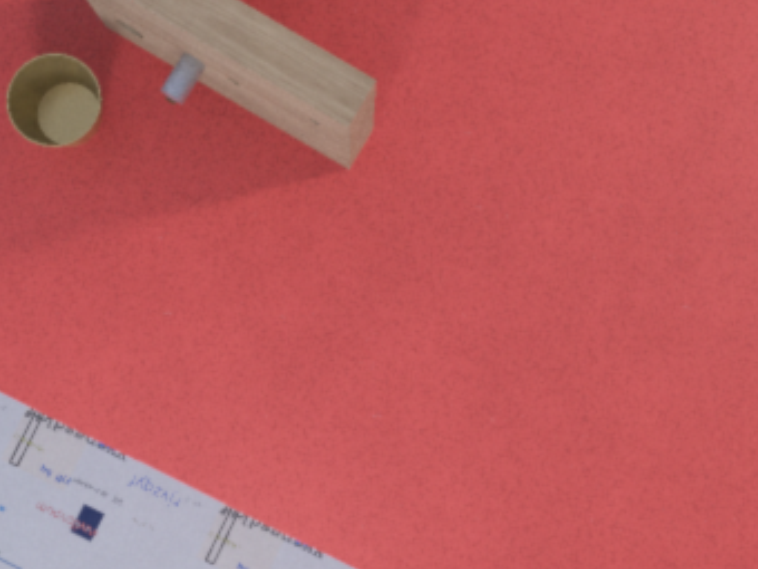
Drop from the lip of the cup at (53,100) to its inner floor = 4.7 cm
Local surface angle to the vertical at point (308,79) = 90 deg
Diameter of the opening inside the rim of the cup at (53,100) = 6.6 cm
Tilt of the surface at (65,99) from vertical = 90 deg
